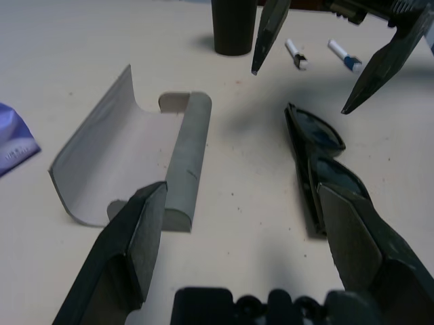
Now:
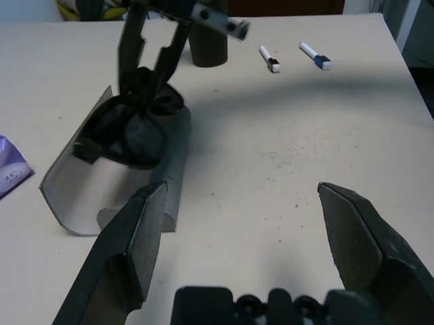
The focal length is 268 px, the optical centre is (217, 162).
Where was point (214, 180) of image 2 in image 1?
[234, 179]
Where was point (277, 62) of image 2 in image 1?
[305, 59]
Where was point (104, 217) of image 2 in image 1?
[113, 209]
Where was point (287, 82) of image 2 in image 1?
[314, 81]
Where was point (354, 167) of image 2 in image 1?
[386, 181]
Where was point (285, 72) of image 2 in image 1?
[312, 70]
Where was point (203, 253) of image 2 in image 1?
[219, 259]
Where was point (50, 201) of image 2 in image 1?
[58, 186]
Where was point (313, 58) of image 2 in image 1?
[343, 59]
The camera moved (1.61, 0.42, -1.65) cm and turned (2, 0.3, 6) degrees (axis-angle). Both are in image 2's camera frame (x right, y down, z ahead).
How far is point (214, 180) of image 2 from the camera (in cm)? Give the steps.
Same point in image 1: (234, 179)
Lens distortion: small
Without the rotation = (234, 179) rotated by (-2, -0.3, -6) degrees = (235, 187)
Parallax in x = 235 - 214 = 21 px
Pixels from centre = 235 - 217 = 18 px
Depth = (focal length · move right - pixels from centre · move ahead) / parallax = (268 · 1.61 - 18 · (-1.65)) / 21 = (431.48 - (-29.7)) / 21 = 461.18 / 21 = 22.0 cm
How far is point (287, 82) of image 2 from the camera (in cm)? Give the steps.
Same point in image 1: (314, 81)
Lens distortion: small
Without the rotation = (314, 81) rotated by (-2, -0.3, -6) degrees = (303, 82)
Parallax in x = 303 - 287 = 16 px
Pixels from centre = 303 - 217 = 86 px
Depth = (focal length · move right - pixels from centre · move ahead) / parallax = (268 · 1.61 - 86 · (-1.65)) / 16 = (431.48 - (-141.9)) / 16 = 573.38 / 16 = 35.8 cm
